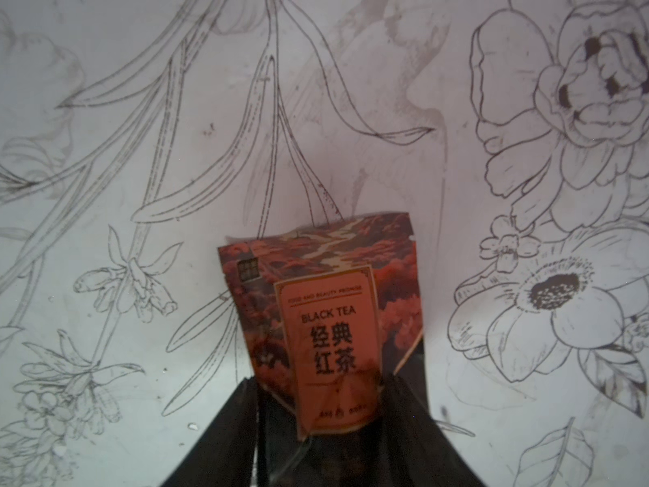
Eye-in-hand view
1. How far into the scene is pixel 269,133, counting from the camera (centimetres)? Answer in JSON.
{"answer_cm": 10}
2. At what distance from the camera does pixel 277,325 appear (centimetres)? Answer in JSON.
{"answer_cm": 9}
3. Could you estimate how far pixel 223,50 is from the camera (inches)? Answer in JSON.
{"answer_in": 4}
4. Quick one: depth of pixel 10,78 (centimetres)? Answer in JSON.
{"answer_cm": 10}
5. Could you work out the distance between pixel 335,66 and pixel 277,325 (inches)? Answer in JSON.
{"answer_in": 4}
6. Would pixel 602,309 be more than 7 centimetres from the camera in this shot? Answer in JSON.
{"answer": true}
